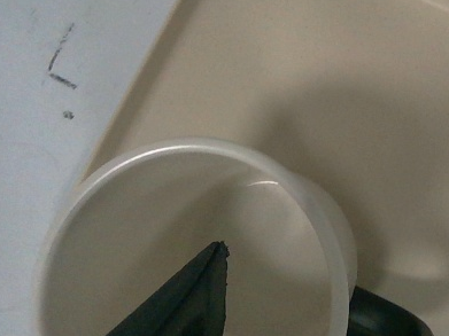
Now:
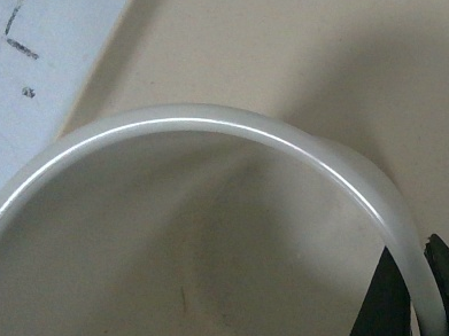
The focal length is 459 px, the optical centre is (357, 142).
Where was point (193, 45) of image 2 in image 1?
[203, 73]
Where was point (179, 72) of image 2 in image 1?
[192, 94]
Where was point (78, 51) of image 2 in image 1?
[110, 81]
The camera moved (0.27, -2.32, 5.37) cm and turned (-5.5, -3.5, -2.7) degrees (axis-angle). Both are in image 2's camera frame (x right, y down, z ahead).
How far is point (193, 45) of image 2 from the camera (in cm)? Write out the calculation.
Match in image 1: (203, 73)
Lens distortion: small
Without the rotation = (203, 73) rotated by (5.5, 3.5, 2.7) degrees = (235, 22)
Parallax in x = 235 - 193 = 42 px
Pixels from centre = 235 - 357 = -122 px
Depth = (focal length * move right - pixels from centre * move ahead) / parallax = (459 * 0.27 - (-122) * 5.37) / 42 = (123.93 - (-655.14)) / 42 = 779.07 / 42 = 18.5 cm
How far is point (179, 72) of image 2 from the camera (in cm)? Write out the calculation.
Match in image 1: (192, 94)
Lens distortion: small
Without the rotation = (192, 94) rotated by (5.5, 3.5, 2.7) degrees = (224, 43)
Parallax in x = 224 - 179 = 45 px
Pixels from centre = 224 - 357 = -133 px
Depth = (focal length * move right - pixels from centre * move ahead) / parallax = (459 * 0.27 - (-133) * 5.37) / 45 = (123.93 - (-714.21)) / 45 = 838.14 / 45 = 18.6 cm
